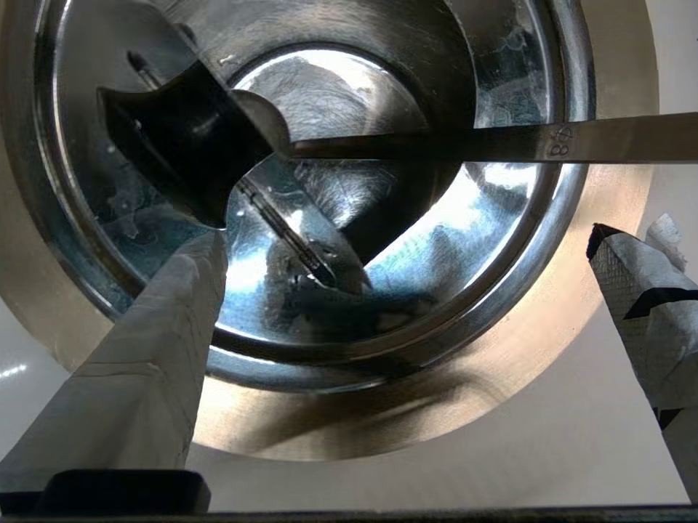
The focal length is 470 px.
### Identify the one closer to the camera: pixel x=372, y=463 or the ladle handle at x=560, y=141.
The ladle handle at x=560, y=141.

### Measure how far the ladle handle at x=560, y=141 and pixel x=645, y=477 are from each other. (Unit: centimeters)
18.9 centimeters.

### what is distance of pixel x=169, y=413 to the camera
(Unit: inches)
3.2 inches.

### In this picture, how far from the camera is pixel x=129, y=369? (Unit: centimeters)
7.7 centimeters.

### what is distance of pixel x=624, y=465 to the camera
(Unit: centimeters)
22.1 centimeters.

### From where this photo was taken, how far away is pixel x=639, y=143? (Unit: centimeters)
11.2 centimeters.

